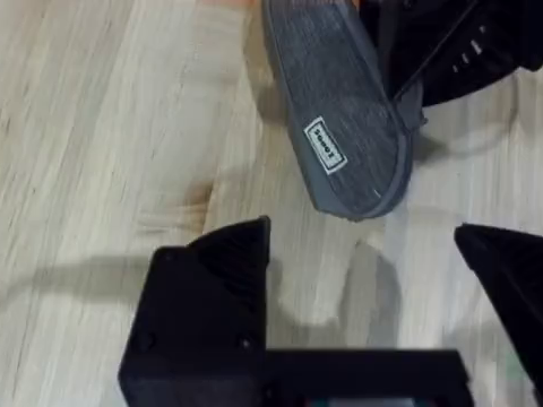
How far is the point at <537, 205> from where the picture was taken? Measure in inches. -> Approximately 14.4 in.
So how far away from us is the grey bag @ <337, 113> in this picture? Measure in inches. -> Approximately 10.8 in.
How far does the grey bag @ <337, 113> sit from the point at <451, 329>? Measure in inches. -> Approximately 7.6 in.
